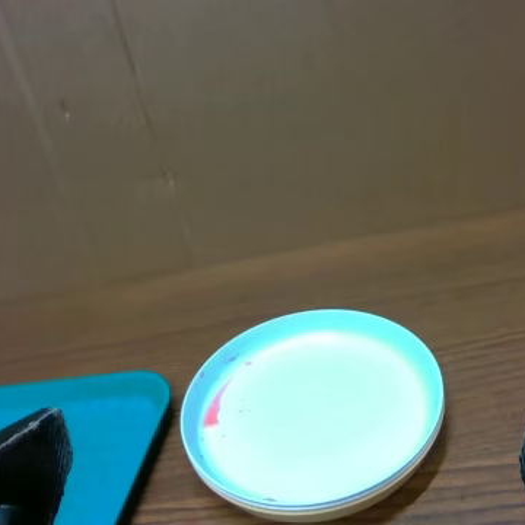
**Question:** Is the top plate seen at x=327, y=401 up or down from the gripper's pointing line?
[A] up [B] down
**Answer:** B

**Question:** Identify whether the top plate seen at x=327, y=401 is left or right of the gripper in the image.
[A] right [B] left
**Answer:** A

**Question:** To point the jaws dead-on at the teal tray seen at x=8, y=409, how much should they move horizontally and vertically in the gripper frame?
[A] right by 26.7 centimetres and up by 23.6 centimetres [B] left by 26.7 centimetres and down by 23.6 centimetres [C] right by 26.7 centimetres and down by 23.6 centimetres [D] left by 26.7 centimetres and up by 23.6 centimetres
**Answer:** B

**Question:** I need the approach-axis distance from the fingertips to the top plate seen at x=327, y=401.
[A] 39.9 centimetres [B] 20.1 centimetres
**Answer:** B

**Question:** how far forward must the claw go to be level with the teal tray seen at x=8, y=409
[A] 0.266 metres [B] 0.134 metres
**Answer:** A

